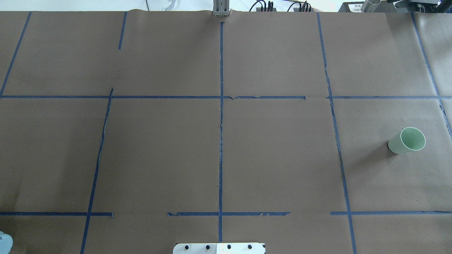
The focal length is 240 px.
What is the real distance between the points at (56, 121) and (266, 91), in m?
0.751
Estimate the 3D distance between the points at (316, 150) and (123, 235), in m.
0.664
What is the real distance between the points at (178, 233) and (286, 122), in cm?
50.4
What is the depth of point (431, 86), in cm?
92.2
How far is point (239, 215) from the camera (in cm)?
75.6
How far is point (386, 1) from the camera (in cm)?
110.5
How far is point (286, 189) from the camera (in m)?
0.785
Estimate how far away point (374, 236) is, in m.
0.737
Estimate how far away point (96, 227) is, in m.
0.737
